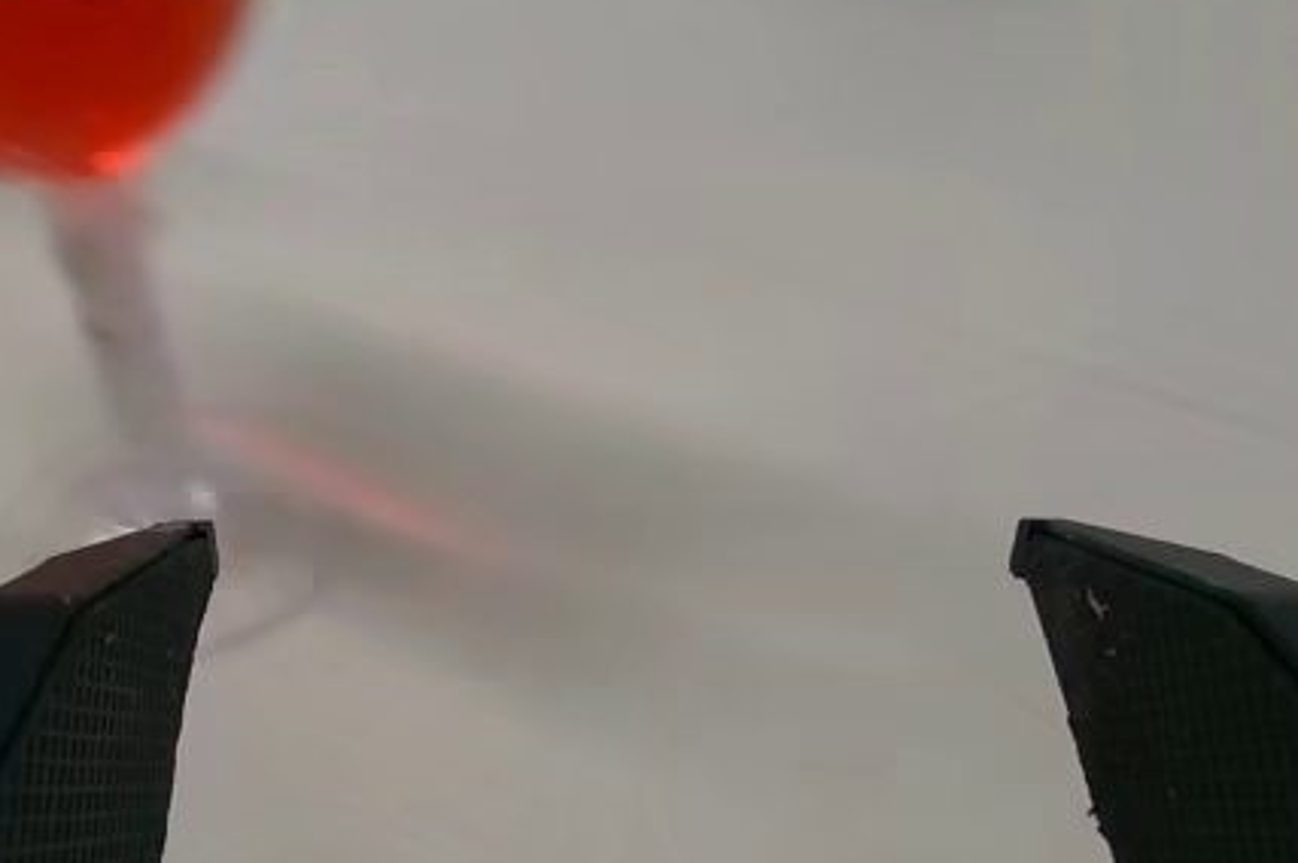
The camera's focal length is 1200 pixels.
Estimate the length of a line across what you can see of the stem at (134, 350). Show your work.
Real size ~ 1.4 cm
Edges: (94, 360), (168, 343)
Size in the image = sqrt((168 - 94)**2 + (360 - 343)**2) = 76 px
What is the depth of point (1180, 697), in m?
0.081
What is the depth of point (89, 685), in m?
0.075
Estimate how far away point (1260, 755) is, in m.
0.072
